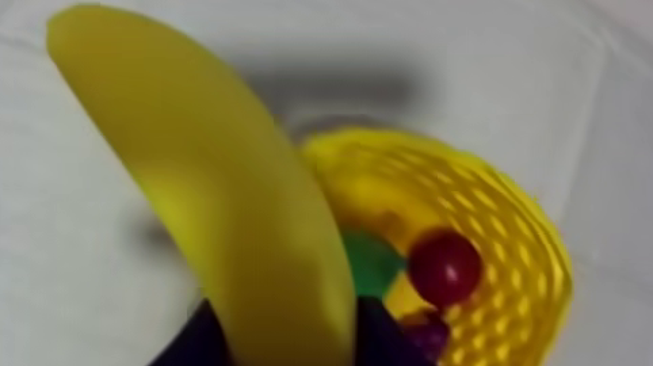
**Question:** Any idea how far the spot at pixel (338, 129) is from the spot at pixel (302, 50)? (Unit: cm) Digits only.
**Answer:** 5.8

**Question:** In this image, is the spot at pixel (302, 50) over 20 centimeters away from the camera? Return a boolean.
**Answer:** true

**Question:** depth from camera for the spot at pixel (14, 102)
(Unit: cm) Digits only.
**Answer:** 30.9

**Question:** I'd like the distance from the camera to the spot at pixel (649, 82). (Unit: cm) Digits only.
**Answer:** 39.1

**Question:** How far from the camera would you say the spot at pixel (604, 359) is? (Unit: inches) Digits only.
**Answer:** 14.7

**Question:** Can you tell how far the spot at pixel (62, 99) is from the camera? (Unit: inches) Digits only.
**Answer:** 12.4

